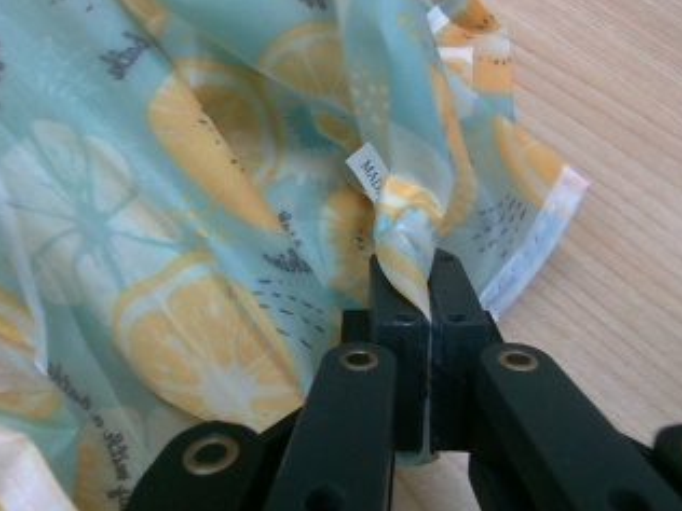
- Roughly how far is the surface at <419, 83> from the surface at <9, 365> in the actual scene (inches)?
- 3.9 in
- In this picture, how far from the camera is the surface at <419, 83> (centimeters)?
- 8.8 cm
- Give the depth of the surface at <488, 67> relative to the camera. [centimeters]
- 12.5 cm
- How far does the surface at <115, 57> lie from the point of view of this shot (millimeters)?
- 110 mm
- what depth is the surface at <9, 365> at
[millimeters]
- 97 mm
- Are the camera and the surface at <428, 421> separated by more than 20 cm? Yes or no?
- no
